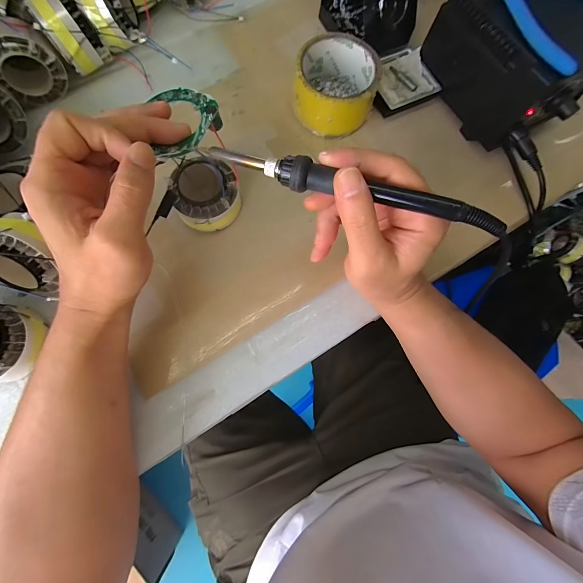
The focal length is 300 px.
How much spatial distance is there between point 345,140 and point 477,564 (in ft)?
1.33

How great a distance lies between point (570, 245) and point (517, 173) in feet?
1.64

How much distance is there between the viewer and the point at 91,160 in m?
0.20

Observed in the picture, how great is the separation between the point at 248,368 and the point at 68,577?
173mm

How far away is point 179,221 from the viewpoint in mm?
304

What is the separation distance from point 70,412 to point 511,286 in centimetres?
59.4

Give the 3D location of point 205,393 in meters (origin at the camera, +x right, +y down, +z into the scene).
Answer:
(-0.078, 0.093, 0.275)

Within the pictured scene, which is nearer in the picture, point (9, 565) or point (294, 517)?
point (9, 565)

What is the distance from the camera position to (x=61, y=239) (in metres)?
0.17

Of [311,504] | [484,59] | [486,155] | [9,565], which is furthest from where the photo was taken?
[311,504]

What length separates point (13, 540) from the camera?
0.602 ft

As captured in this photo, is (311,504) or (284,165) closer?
(284,165)

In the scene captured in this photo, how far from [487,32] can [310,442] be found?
0.50 m

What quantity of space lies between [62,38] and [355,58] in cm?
29.0

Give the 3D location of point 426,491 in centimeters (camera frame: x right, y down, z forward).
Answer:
(14.6, 21.6, 32.6)

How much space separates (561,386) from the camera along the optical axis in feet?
2.30

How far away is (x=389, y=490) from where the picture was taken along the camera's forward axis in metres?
0.35

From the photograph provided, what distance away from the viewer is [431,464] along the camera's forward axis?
16.30 inches

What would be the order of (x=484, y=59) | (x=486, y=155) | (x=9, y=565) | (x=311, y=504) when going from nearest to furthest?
(x=9, y=565) < (x=484, y=59) < (x=486, y=155) < (x=311, y=504)

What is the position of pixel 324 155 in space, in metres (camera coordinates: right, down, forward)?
(0.021, -0.086, 0.191)

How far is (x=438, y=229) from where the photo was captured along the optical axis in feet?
0.65

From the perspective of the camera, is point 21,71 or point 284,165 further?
point 21,71

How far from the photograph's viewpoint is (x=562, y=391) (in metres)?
0.70
